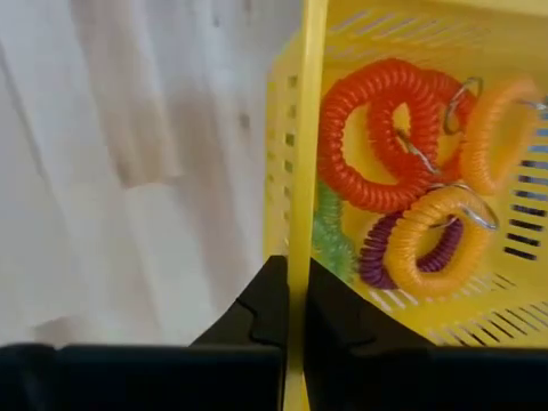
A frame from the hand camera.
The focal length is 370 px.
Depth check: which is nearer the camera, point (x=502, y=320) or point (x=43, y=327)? Point (x=502, y=320)
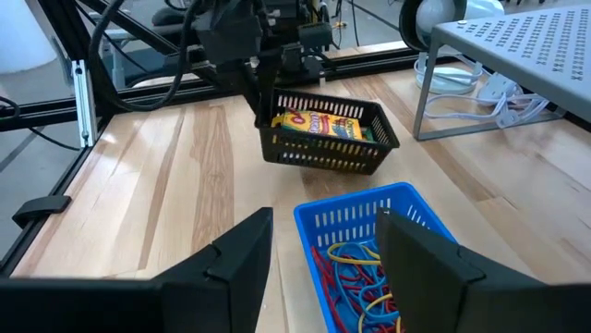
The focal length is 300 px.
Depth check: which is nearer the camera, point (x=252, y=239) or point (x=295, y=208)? Point (x=252, y=239)
